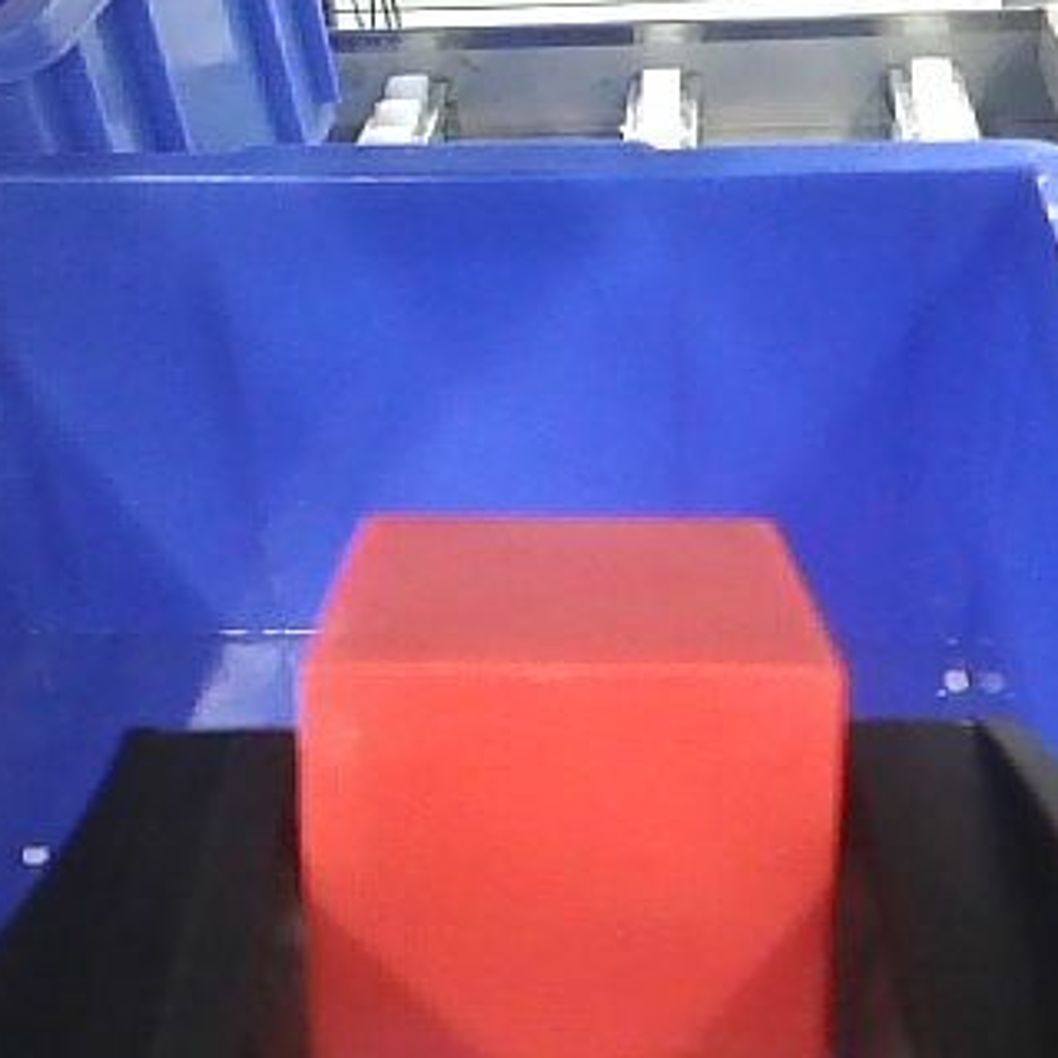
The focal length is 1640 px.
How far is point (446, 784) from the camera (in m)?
0.103
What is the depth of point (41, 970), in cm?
8.6
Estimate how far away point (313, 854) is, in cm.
10.4
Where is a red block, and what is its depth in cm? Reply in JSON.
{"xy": [575, 721], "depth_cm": 10.3}
